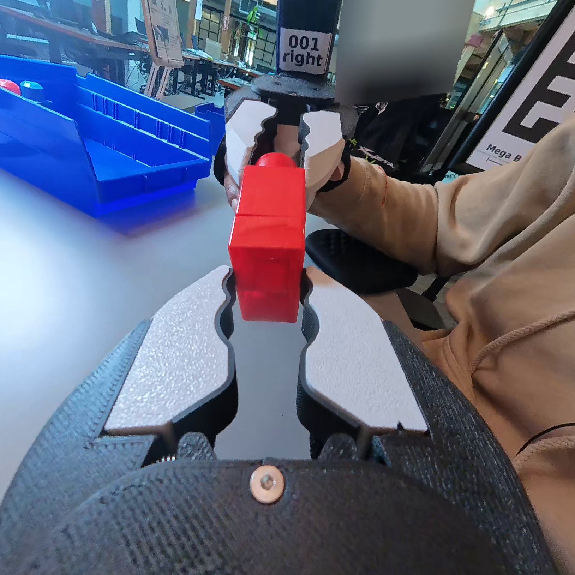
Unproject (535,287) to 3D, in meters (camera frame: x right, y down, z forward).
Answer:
(0.220, 0.000, 0.270)

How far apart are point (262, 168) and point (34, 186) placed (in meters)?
0.36

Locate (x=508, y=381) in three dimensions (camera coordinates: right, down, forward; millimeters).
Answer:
(189, 82, 259)

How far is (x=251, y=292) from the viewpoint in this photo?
0.13 m

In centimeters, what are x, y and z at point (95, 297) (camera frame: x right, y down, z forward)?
(-16.2, 0.9, 22.8)

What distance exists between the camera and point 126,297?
0.785 feet

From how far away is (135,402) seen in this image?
0.07 m

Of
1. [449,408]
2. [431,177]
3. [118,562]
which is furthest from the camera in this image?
[431,177]

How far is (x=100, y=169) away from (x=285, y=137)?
343 millimetres

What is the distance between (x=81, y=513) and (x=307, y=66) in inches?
11.75

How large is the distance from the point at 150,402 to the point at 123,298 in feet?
0.67

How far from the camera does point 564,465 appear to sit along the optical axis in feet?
0.67

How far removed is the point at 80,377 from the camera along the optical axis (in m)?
0.17

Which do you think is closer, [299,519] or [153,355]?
[299,519]

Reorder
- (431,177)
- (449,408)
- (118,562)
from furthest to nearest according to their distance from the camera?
(431,177) > (449,408) > (118,562)

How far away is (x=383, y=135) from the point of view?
985 mm

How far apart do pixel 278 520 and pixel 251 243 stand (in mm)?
90

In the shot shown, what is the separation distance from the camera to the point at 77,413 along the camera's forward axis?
62 millimetres

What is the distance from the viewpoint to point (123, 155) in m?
0.48

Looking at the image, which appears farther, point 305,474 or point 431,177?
point 431,177

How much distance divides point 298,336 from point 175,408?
0.21 metres

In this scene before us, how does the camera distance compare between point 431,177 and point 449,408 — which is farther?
point 431,177

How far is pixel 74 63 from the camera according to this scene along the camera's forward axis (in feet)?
11.84
